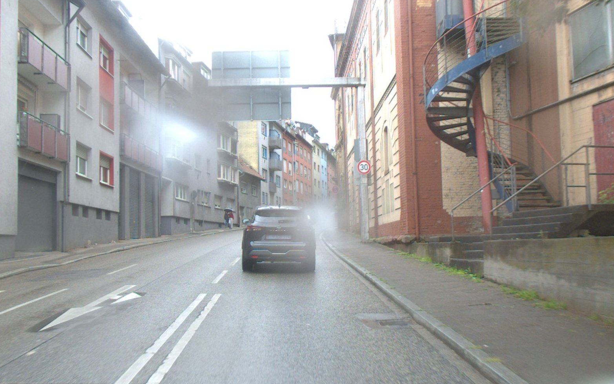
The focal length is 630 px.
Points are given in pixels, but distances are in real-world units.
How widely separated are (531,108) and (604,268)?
1206 cm

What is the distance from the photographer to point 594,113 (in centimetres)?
1624

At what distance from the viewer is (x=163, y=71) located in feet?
135

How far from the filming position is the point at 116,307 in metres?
10.3

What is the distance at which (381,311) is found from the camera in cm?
1029

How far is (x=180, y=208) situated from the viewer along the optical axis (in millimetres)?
47458

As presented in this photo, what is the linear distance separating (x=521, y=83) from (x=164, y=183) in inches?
1194

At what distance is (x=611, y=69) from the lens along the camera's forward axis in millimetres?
15691

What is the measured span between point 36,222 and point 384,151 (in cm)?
1341

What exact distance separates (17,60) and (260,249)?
1201 cm

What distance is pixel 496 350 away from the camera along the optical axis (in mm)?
6785

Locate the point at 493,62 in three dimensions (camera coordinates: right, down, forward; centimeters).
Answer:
(477, -315, 1633)

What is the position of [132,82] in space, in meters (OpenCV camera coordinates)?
(-10.84, -6.49, 39.13)

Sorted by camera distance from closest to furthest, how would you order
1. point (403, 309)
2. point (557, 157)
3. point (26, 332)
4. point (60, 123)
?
point (26, 332) → point (403, 309) → point (557, 157) → point (60, 123)

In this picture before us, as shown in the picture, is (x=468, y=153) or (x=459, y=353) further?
(x=468, y=153)

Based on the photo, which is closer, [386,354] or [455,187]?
[386,354]

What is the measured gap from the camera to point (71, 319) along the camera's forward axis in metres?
9.02

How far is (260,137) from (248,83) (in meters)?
48.7

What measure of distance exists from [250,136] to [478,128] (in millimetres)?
59649

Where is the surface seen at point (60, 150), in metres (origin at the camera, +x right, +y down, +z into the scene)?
(-9.53, -1.51, 24.34)

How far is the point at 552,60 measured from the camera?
1797 centimetres

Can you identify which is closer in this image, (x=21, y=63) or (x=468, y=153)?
(x=468, y=153)

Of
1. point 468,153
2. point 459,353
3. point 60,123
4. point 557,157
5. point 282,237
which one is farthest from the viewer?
point 60,123
